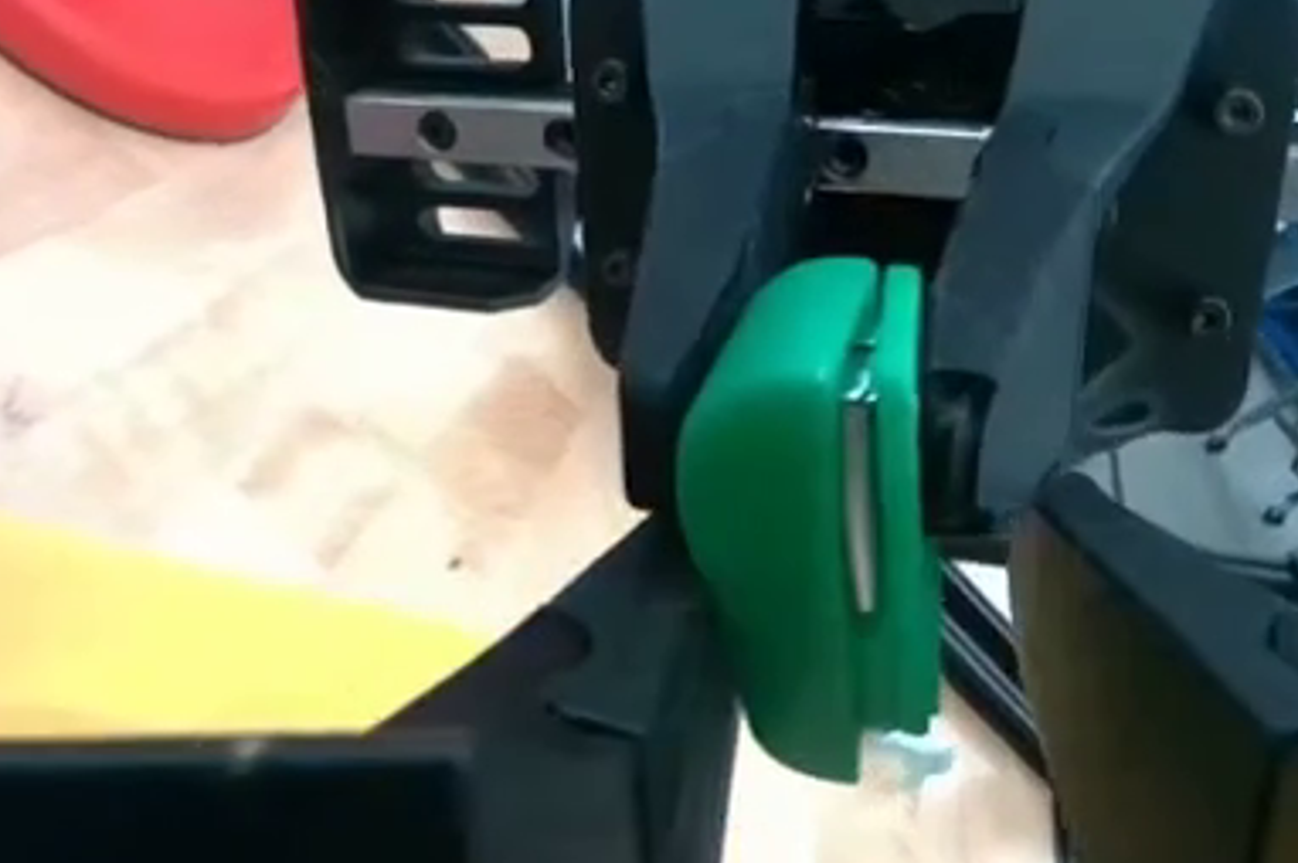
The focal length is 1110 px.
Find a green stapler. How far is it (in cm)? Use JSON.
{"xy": [813, 504], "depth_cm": 7.2}
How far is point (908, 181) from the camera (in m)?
0.145
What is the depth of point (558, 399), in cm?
51.5
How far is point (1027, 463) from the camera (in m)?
0.084
